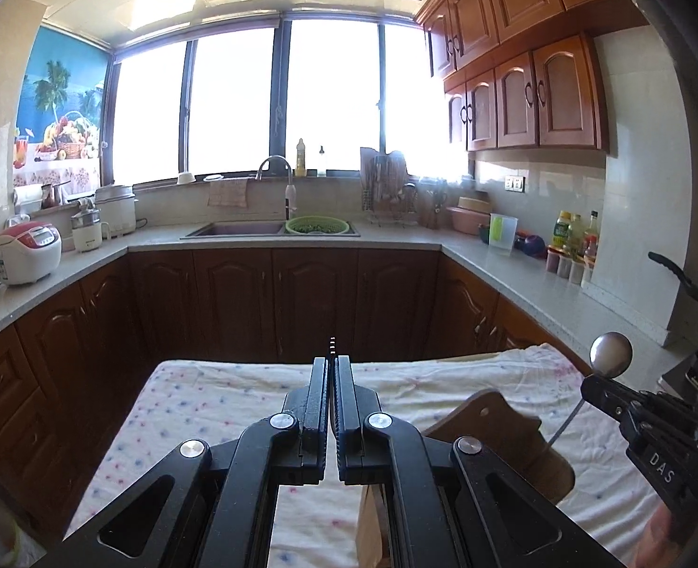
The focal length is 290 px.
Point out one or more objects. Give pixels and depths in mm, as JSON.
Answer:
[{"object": "dark cabinets", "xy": [267, 300], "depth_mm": 1199}]

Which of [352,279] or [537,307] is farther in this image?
[352,279]

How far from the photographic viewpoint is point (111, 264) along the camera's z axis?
0.93 meters

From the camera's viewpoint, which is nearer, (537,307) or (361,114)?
(537,307)

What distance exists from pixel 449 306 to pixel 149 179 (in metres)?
2.00

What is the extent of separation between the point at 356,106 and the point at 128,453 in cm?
194.8

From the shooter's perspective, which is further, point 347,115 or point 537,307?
point 347,115

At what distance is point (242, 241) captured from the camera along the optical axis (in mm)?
1108

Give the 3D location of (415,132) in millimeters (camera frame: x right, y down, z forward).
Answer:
(446, -987, 1695)

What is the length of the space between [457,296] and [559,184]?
75.5cm

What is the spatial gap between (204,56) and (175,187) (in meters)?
0.98

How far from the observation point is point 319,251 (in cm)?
115.6

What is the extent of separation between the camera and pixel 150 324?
1176 mm

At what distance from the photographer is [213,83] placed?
56.78 inches

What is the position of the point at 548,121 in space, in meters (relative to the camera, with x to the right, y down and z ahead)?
(0.720, -0.574, 0.735)

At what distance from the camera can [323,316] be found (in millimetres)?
1249

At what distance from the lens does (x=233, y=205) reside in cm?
154.2

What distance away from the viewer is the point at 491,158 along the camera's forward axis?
5.197 feet
